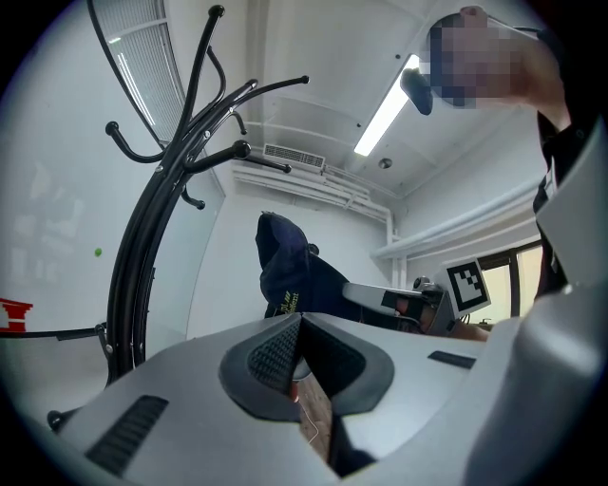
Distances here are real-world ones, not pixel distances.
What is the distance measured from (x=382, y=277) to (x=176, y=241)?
308.8cm

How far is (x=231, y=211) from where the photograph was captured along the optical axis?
208.3 cm

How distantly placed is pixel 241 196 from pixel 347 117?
6.537ft

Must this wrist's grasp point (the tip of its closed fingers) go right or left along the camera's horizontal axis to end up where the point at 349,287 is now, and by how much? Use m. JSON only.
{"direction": "right", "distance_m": 0.056}

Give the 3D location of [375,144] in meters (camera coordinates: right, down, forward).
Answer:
(0.823, -1.112, 1.336)

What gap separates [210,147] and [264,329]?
194.5 centimetres

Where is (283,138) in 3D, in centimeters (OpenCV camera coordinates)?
(-31.7, -171.9, 203.5)

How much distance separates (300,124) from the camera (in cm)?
178.6

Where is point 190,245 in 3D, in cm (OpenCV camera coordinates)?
(-130.1, 3.1, 141.4)

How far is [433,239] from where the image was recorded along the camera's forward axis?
1379mm

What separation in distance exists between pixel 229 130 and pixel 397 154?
2484mm

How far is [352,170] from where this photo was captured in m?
2.272

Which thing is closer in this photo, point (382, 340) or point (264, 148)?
point (382, 340)

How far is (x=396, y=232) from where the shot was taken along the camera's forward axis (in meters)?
2.383

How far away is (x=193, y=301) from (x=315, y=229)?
6.962ft

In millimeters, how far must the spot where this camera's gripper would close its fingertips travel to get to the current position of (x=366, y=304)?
95

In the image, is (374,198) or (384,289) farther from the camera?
(374,198)

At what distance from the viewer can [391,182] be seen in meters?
2.345

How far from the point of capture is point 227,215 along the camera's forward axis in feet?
6.694

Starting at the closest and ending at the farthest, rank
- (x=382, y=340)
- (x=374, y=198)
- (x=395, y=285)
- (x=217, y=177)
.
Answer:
(x=382, y=340) → (x=217, y=177) → (x=395, y=285) → (x=374, y=198)

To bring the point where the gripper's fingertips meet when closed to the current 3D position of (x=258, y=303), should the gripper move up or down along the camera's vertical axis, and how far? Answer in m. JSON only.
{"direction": "down", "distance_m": 0.754}

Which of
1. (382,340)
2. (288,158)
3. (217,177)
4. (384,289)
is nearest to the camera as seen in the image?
(382,340)

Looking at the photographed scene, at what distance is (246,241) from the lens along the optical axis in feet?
6.544

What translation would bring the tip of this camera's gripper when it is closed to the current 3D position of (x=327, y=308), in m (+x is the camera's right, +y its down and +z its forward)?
(0.026, 0.037, 0.077)

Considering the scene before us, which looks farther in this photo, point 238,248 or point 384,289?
point 238,248

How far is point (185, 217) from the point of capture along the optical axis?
1240 mm

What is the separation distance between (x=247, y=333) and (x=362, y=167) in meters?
2.789
